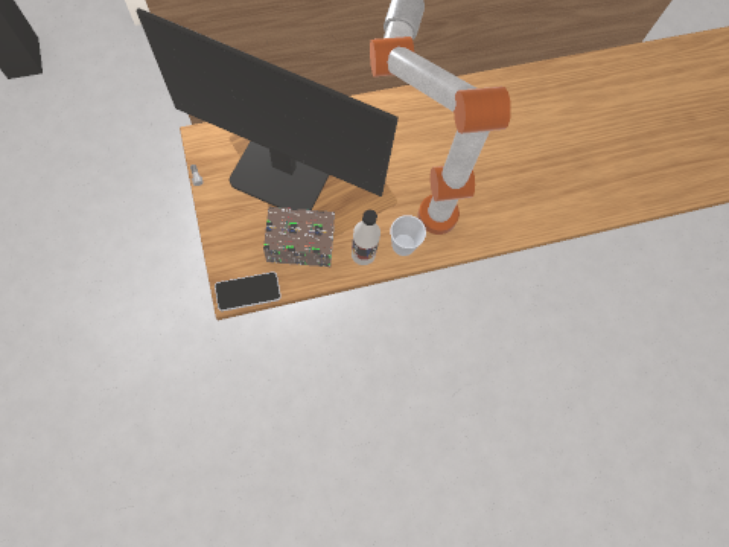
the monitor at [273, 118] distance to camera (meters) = 1.3
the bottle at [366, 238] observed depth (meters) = 1.4
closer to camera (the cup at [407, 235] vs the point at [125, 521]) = cup at [407, 235]
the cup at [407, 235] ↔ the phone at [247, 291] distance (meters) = 0.4
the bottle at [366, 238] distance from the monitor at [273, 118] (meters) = 0.3
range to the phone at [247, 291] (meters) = 1.5
